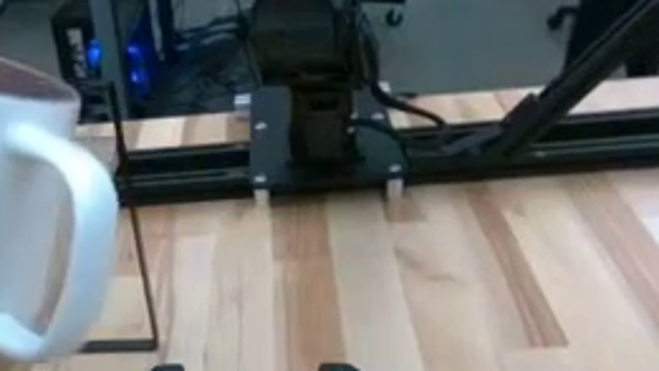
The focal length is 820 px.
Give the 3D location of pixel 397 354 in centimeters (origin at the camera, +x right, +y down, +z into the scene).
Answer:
(4.0, 10.4, 50.9)

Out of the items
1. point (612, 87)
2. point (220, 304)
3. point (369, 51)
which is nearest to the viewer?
point (220, 304)

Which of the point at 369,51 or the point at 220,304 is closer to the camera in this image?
the point at 220,304

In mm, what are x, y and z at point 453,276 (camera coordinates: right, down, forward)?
(82, 64, 584)

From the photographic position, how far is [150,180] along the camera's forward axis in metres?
0.70

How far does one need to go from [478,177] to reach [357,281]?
17.7 cm

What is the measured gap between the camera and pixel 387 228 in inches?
25.36

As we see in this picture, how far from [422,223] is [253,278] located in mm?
143

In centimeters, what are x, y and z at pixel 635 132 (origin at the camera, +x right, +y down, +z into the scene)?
(24.7, -4.1, 74.0)

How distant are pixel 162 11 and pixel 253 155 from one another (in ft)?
8.75

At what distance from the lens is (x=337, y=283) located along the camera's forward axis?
57.9cm

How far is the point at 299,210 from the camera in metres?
0.68

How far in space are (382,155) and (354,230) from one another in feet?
0.28

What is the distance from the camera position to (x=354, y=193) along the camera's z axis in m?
0.69

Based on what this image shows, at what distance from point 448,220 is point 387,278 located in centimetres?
9.2

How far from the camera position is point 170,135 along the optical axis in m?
0.81

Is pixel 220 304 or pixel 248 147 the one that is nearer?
pixel 220 304

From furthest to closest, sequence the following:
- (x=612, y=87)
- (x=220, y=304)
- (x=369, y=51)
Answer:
(x=612, y=87) > (x=369, y=51) > (x=220, y=304)

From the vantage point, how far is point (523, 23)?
3.70m

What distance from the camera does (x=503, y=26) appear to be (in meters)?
3.69

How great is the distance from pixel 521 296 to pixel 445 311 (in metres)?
0.05

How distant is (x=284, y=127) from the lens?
75.6cm
